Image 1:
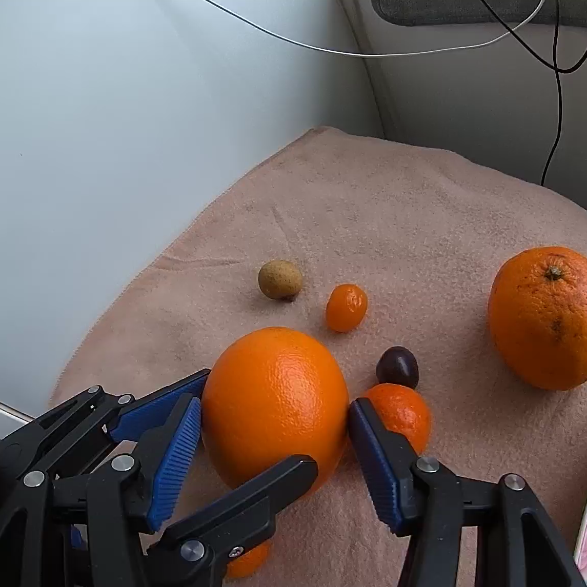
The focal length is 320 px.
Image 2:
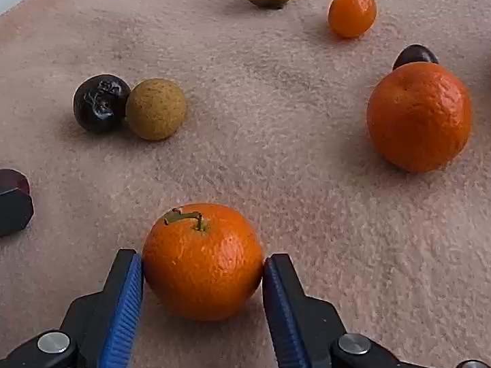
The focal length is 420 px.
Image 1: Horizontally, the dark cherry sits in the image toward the right.
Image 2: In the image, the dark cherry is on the left.
